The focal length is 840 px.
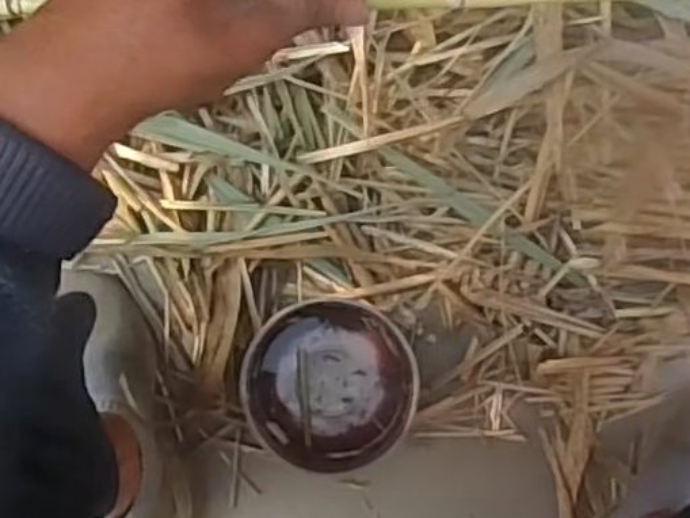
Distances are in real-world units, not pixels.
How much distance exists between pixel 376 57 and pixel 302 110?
89 millimetres

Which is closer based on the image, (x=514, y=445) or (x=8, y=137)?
(x=8, y=137)

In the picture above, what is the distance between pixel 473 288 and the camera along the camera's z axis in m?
0.82

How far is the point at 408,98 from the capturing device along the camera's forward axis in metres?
0.79

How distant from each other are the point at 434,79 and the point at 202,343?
1.112 ft

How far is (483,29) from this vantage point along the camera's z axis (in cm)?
76.7

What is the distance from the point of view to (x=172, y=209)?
0.81 metres

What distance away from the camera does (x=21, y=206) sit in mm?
272

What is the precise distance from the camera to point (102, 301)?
802mm

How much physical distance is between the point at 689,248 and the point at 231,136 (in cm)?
45.3

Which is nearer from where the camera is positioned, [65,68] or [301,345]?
[65,68]

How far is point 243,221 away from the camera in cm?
82.3

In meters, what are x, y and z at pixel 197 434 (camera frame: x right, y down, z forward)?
(-0.149, 0.177, 0.841)

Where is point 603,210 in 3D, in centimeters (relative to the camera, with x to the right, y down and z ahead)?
(23.4, -4.4, 76.2)

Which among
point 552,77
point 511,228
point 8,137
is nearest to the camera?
point 8,137

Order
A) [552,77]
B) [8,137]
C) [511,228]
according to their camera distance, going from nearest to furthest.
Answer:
[8,137]
[552,77]
[511,228]

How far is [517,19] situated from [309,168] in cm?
23.4

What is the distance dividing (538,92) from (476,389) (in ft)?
0.96

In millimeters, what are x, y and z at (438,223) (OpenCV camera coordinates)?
(91, -35, 819)

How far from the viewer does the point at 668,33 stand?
73.7 centimetres

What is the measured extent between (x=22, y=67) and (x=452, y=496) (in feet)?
2.23

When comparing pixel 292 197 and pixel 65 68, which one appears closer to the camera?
pixel 65 68

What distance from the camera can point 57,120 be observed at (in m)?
0.27
